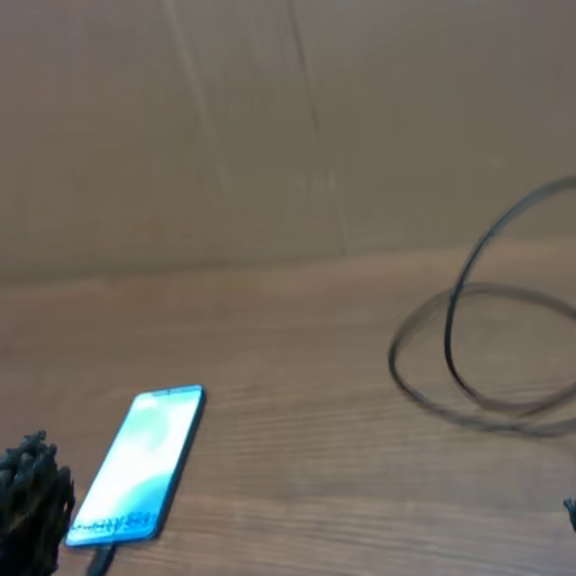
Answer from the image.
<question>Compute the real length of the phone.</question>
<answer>15.6 cm.</answer>
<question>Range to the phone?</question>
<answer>39.3 cm.</answer>
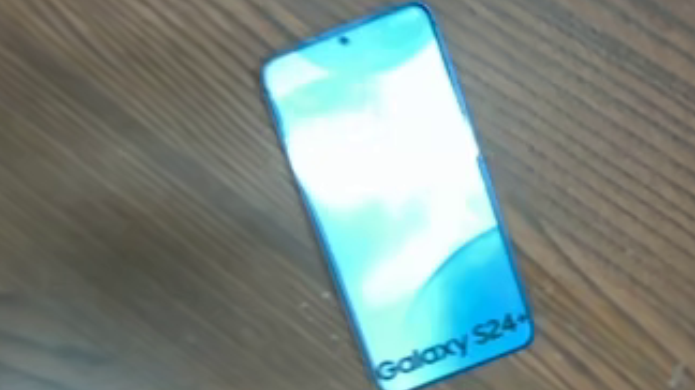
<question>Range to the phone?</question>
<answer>28.5 cm.</answer>
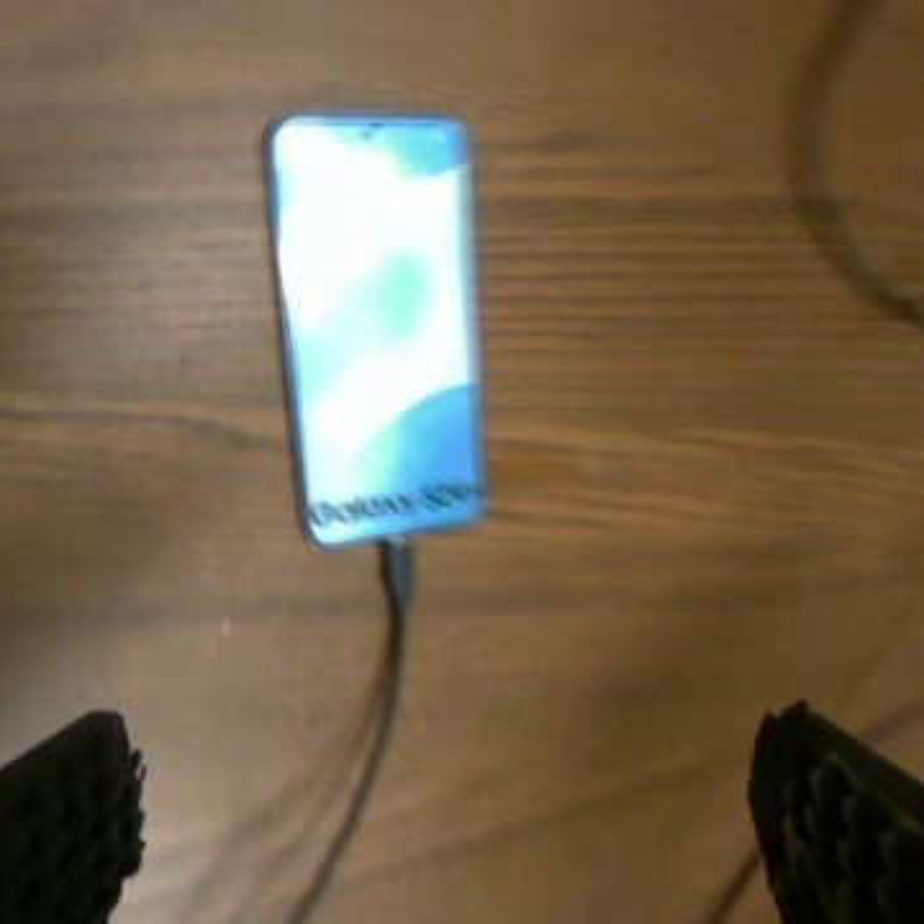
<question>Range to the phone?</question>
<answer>30.3 cm.</answer>
